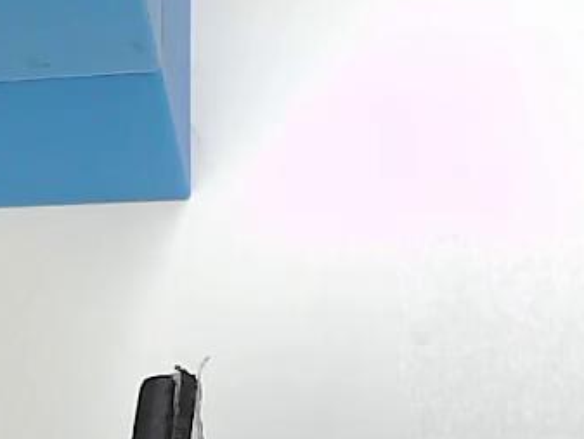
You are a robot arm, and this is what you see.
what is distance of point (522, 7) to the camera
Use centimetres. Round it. 24cm
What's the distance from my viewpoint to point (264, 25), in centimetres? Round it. 24cm
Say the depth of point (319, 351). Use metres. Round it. 0.21m
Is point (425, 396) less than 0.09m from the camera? nope
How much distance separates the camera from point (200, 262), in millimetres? 218mm
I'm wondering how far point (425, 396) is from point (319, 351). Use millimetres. 20mm
